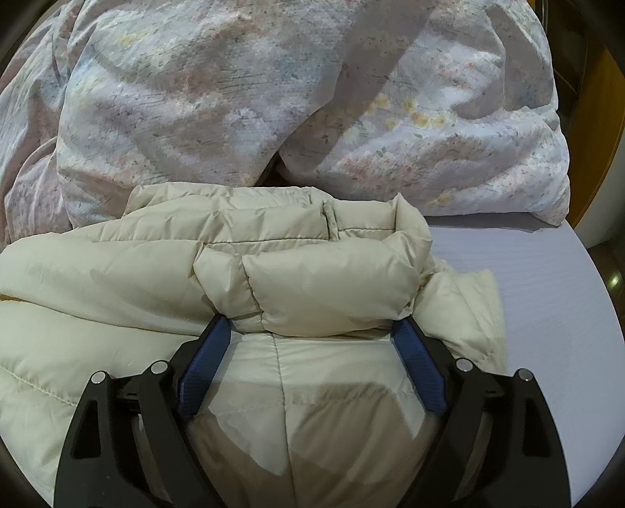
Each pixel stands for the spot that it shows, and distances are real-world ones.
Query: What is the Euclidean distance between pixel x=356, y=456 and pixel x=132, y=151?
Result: 20.0 cm.
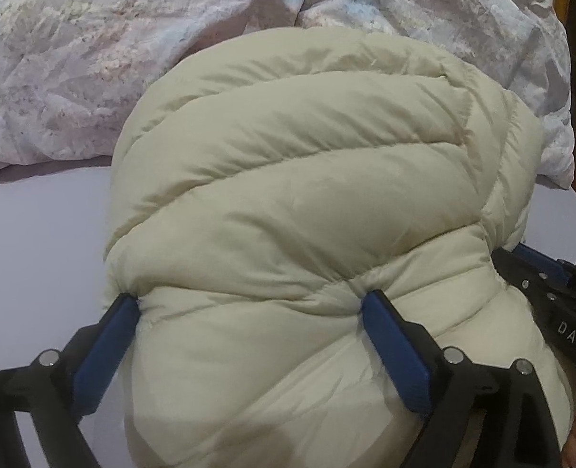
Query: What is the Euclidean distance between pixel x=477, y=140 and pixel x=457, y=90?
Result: 3.2 cm.
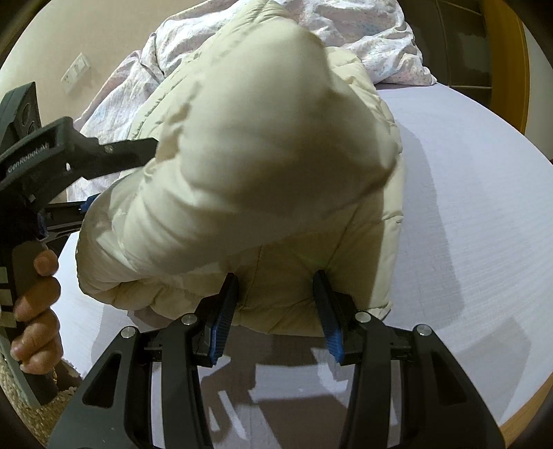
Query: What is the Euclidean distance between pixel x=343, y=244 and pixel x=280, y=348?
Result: 7.7 cm.
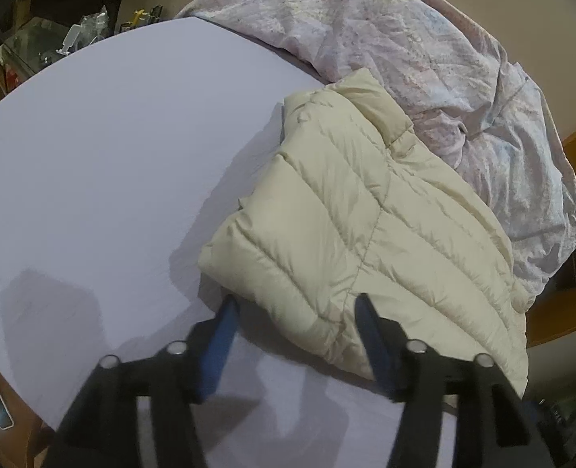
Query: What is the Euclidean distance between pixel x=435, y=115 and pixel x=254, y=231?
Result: 40.1 cm.
